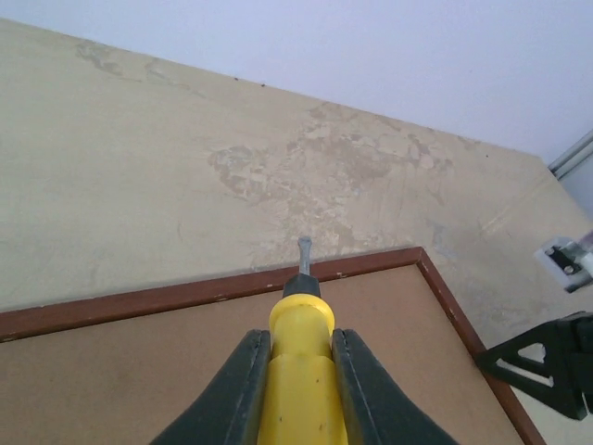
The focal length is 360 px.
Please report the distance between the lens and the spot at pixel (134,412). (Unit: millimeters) 220
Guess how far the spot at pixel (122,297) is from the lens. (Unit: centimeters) 25.7
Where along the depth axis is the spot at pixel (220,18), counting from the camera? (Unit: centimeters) 43.8
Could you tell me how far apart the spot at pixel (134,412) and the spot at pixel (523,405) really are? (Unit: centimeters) 33.0
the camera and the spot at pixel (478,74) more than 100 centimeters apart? No.
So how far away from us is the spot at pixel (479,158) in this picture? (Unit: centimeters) 62.2
